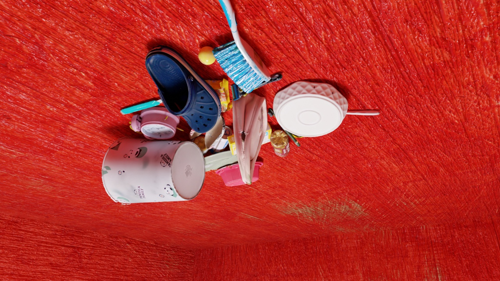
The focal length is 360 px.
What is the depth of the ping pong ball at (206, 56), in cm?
80.1
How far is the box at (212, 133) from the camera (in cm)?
109.9
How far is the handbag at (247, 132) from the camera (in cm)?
98.8
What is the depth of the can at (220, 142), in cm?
119.3
